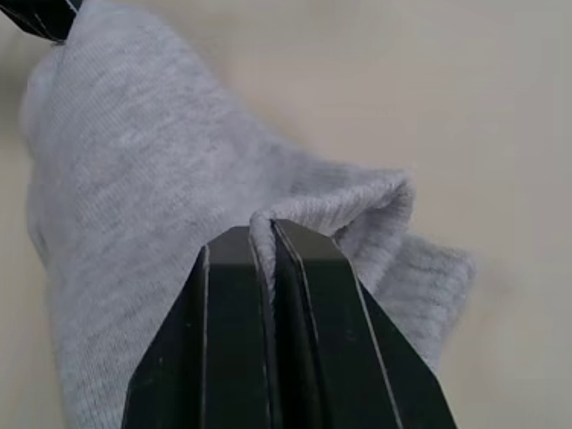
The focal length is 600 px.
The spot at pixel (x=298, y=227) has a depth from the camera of 94 millimetres.
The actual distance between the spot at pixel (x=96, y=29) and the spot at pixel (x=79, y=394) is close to 106 millimetres.
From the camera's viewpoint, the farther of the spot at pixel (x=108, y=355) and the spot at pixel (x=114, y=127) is the spot at pixel (x=114, y=127).
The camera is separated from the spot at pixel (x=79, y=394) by 109 millimetres.
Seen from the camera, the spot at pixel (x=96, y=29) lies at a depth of 167 millimetres.
